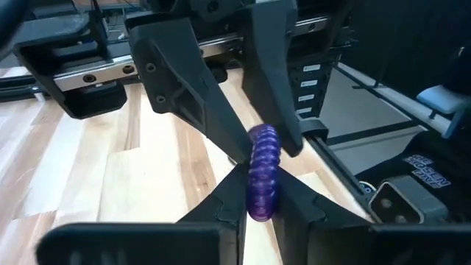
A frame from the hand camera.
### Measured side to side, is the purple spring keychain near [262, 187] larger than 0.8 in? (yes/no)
no

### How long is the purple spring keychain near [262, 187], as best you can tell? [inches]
approx. 1.5 in

